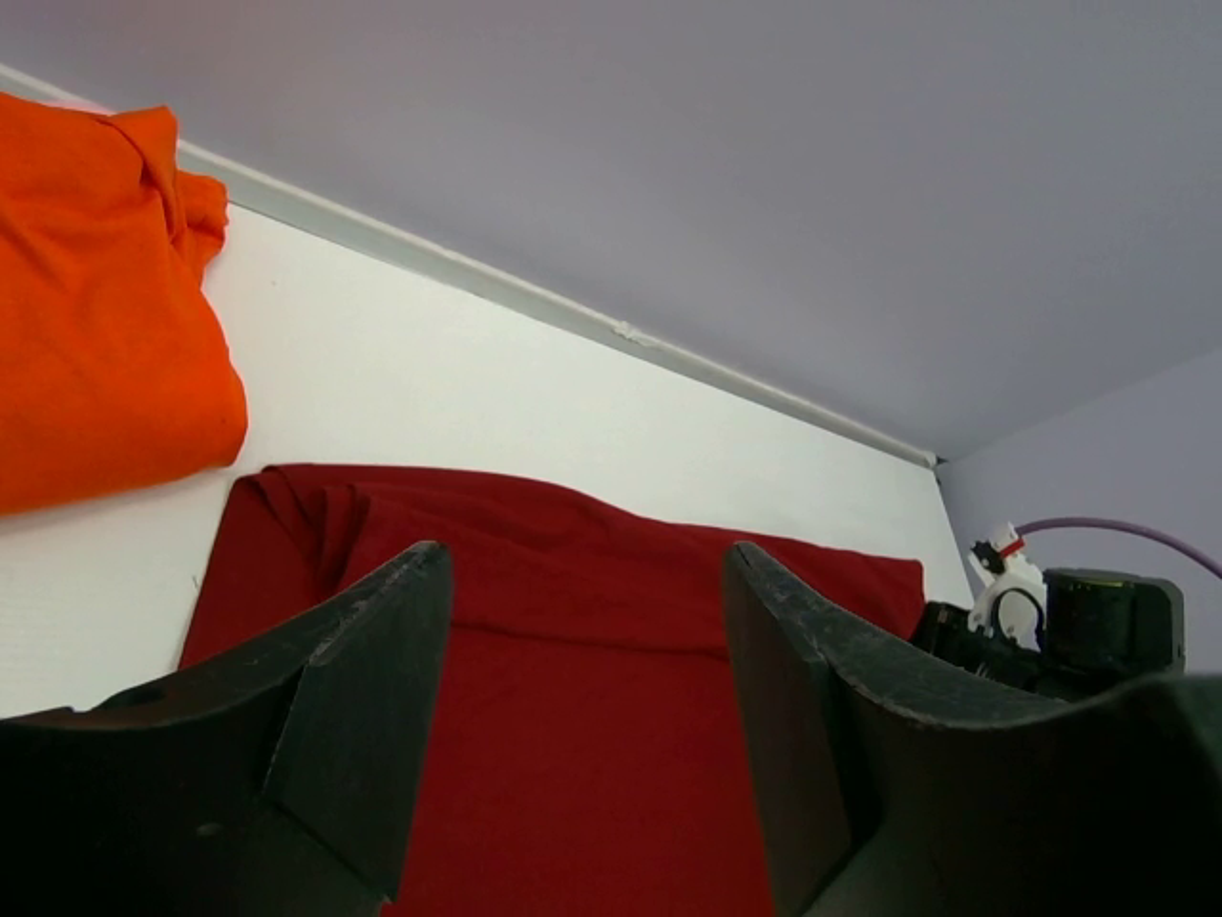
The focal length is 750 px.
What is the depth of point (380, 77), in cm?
44.4
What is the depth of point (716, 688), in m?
0.539
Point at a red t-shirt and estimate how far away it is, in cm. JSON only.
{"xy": [573, 629], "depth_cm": 47.4}
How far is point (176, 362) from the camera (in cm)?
33.8
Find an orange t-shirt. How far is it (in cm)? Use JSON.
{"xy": [96, 323], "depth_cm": 32.0}
